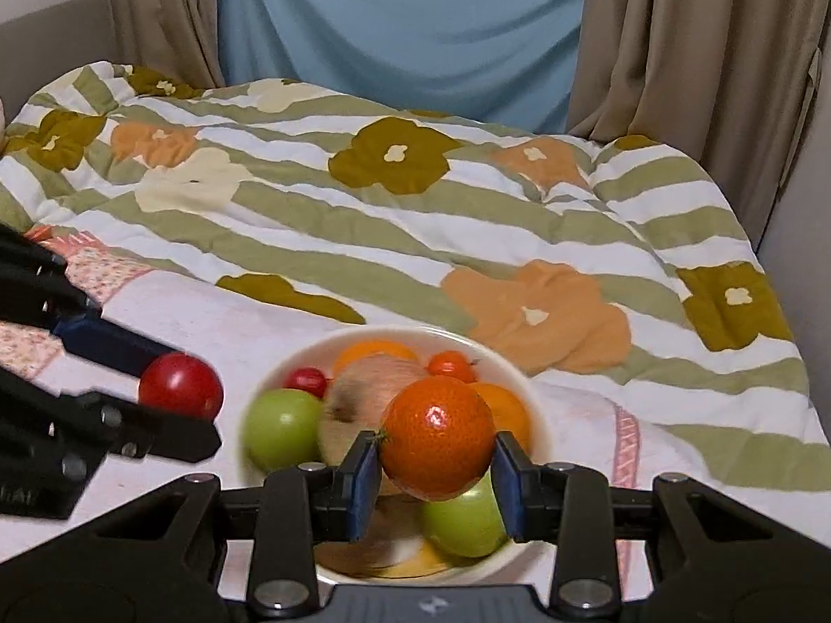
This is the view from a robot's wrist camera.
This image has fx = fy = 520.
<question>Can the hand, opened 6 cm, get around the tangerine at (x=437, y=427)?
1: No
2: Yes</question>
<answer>2</answer>
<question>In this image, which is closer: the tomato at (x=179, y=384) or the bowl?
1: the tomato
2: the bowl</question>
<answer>1</answer>
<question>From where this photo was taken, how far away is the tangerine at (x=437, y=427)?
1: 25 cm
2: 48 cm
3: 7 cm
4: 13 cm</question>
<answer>4</answer>
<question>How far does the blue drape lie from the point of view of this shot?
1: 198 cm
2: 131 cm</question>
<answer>2</answer>
